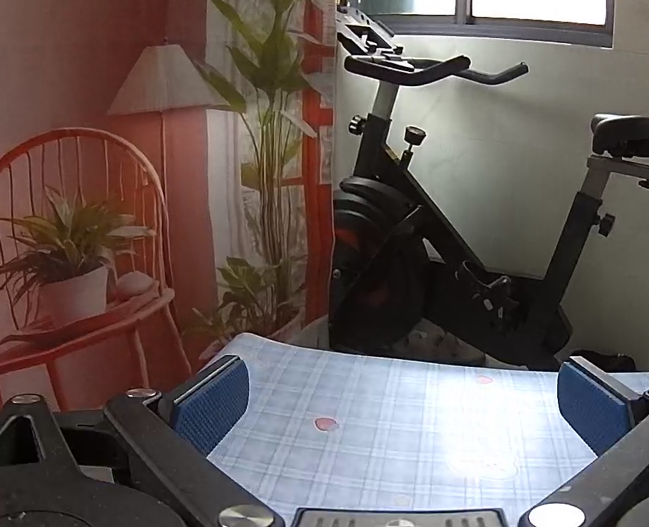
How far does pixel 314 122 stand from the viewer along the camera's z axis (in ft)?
4.03

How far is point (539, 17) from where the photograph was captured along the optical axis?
137.4 centimetres

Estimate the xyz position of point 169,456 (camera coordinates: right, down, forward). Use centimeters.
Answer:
(-2.6, 3.1, 7.9)

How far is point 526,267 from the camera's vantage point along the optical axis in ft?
4.76

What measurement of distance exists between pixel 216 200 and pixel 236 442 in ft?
2.04

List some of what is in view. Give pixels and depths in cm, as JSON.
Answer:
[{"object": "blue checked tablecloth", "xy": [398, 438], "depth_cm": 56.0}, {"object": "black exercise bike", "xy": [455, 240], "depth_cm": 126.5}]

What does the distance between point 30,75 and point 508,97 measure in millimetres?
1183

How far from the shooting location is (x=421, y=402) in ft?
2.03

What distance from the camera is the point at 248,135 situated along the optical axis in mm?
1087

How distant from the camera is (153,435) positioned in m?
0.09

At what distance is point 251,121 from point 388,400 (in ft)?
2.28

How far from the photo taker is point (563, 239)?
3.582ft

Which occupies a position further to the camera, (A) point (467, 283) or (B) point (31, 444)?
(A) point (467, 283)

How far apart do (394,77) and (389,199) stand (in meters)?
0.38

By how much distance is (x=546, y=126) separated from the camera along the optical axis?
1.30m

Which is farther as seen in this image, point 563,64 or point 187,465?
point 563,64

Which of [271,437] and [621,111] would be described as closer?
[271,437]

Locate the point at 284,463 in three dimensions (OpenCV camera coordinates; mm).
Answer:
(-46, 209, 524)
